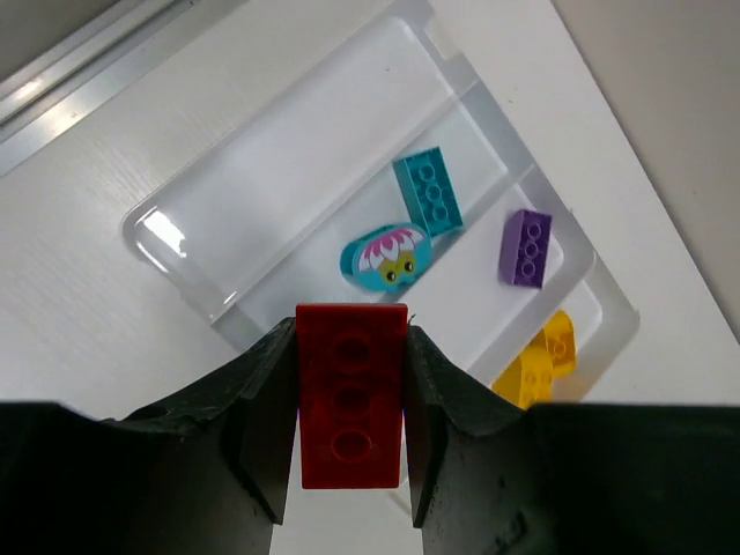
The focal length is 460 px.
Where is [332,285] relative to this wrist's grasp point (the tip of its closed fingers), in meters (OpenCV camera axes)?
(-0.022, -0.014, 0.193)

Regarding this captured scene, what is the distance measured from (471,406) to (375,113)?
1.001 feet

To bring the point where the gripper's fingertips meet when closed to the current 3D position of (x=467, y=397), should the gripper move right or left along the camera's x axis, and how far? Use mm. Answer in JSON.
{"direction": "right", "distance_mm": 24}

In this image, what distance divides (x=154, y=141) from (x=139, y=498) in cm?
29.3

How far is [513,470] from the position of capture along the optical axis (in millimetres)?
42

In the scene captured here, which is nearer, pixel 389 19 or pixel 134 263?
pixel 134 263

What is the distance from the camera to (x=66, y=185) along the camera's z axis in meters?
0.281

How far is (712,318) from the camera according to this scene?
1.641 ft

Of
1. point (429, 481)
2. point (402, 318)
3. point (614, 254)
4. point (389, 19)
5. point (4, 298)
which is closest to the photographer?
point (429, 481)

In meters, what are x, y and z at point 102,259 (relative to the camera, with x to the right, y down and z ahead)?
(-0.173, -0.014, 0.291)

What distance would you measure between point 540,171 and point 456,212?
3.07 inches

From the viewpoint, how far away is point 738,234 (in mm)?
422

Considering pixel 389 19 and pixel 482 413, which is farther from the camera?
pixel 389 19

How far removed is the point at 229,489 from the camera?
0.240 feet

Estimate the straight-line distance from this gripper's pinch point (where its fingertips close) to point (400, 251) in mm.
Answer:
182

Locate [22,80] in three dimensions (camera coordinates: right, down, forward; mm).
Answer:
(-213, -123, 275)

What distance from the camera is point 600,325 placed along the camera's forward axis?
44.0 cm

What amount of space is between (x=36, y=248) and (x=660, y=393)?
0.574 meters

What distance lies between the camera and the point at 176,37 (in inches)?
11.97

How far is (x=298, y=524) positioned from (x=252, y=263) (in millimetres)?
206

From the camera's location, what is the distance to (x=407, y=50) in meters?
0.351

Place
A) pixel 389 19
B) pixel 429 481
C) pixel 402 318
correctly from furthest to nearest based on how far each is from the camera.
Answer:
pixel 389 19 → pixel 402 318 → pixel 429 481

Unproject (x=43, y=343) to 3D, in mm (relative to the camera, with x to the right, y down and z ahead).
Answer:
(-206, 39, 283)

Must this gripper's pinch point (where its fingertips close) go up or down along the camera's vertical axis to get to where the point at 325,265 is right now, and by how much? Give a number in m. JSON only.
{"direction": "up", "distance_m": 0.029}

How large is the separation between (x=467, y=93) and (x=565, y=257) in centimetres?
17.3

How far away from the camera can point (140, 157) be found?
0.293m

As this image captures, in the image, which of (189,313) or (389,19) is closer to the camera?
(189,313)
